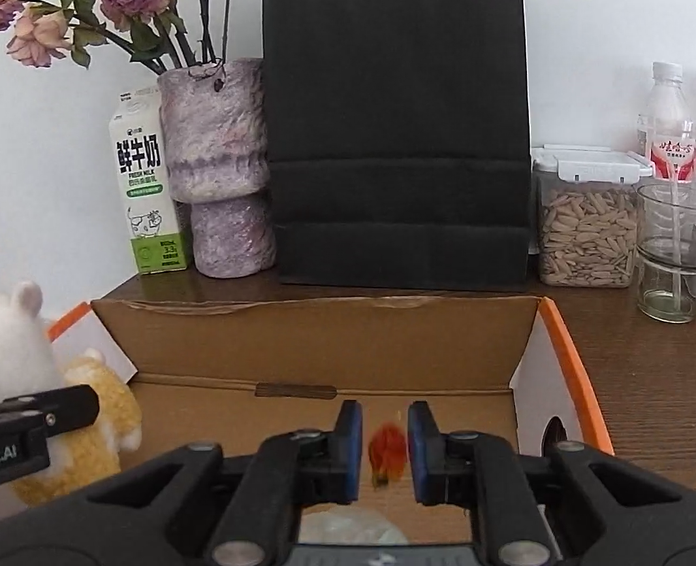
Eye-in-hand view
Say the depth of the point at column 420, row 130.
Approximately 42.2 centimeters.
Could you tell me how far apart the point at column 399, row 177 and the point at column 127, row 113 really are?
About 34.7 centimeters, straight-line.
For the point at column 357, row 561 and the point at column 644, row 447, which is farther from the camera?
The point at column 644, row 447.
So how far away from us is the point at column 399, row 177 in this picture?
Looks like 44.4 centimeters.
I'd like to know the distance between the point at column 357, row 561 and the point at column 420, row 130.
41.2 centimeters
